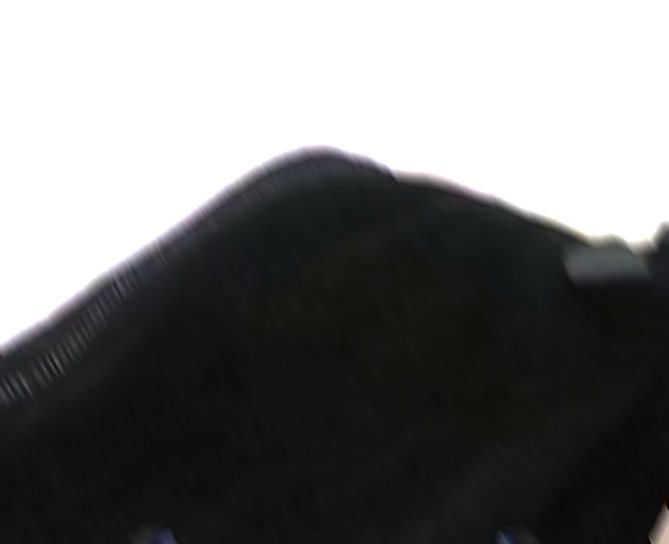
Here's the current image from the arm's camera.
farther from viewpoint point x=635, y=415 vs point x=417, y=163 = Point x=417, y=163.
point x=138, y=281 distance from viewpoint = 0.225 metres.
